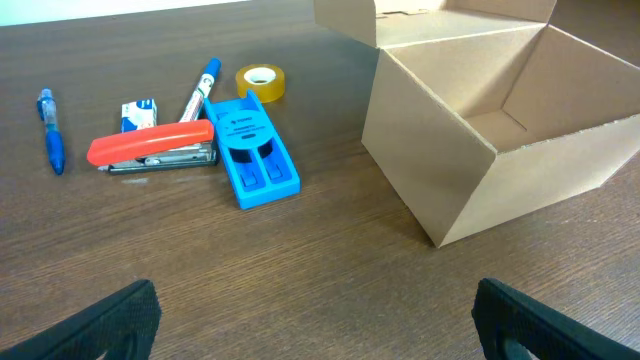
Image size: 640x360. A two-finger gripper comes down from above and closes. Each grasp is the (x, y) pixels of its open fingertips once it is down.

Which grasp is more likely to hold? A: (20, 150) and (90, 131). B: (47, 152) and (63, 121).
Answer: A

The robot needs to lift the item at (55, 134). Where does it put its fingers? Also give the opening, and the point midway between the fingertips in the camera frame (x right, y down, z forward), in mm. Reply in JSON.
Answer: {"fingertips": [[36, 135], [73, 125]], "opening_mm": 31, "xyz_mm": [-262, -50, 316]}

